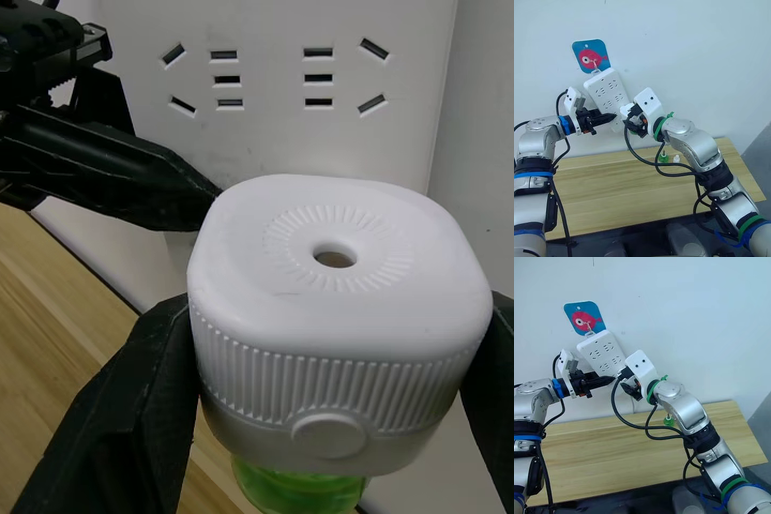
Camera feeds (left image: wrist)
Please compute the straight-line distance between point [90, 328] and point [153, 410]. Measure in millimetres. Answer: about 338 mm
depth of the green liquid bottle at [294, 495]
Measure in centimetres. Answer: about 10.2 cm
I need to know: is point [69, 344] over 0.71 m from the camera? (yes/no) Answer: no
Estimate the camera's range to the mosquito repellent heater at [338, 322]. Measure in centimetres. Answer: about 6.6 cm
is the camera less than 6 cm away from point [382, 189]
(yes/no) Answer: no
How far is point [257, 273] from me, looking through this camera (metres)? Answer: about 0.074 m
